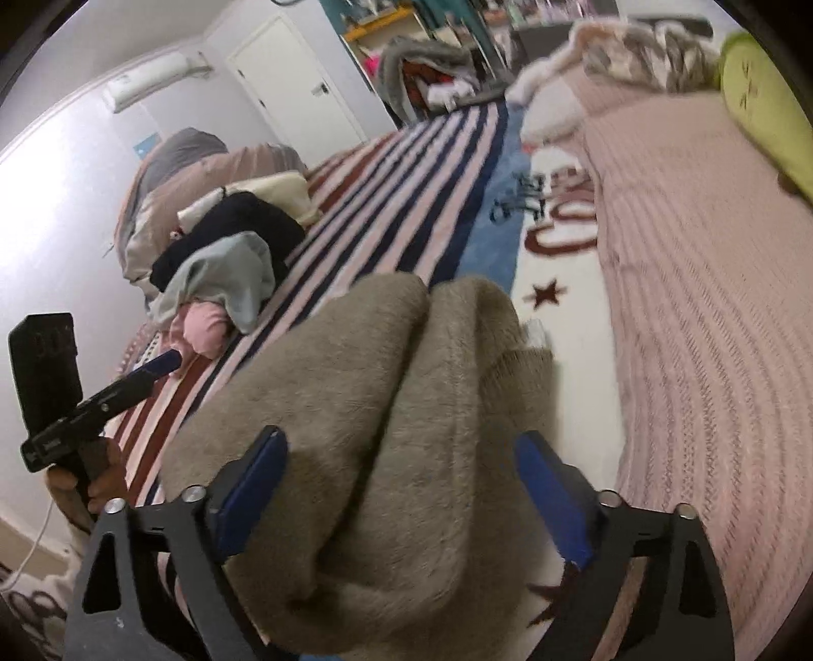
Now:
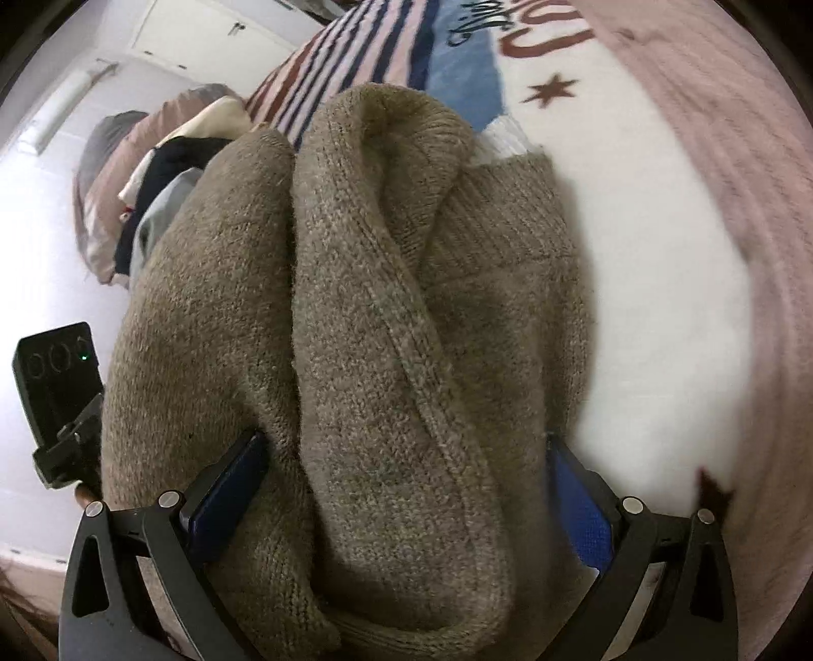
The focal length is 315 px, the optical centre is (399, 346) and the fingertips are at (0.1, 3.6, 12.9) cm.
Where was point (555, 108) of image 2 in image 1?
[543, 311]
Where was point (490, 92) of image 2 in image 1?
[506, 282]
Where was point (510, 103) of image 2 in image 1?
[516, 298]
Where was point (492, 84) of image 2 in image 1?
[509, 274]
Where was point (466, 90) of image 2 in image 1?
[489, 273]
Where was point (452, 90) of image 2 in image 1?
[480, 268]
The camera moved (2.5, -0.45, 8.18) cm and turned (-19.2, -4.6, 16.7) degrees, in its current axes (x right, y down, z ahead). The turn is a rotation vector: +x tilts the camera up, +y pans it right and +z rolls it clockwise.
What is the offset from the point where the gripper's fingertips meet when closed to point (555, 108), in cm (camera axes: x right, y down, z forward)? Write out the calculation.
Same point in image 1: (543, 311)
Lens distortion: too large to triangulate
Estimated depth: about 12.6 cm
Right of the camera: about 9.1 cm
Down from the camera: about -13.9 cm
From the fingertips = (right, down, depth) - fingertips = (9.1, -13.9, 12.6) - (0.1, 3.6, 12.9) = (9.0, -17.5, -0.3) cm
Between the fingers? no
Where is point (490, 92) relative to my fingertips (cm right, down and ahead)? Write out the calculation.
Same point in image 1: (506, 282)
Lens distortion: too large to triangulate
Estimated depth: about 15.8 cm
Right of the camera: about 6.4 cm
Down from the camera: about -17.7 cm
From the fingertips = (right, down, depth) - fingertips = (6.4, -17.7, 15.8) - (0.1, 3.6, 12.9) = (6.3, -21.3, 2.9) cm
Between the fingers? no
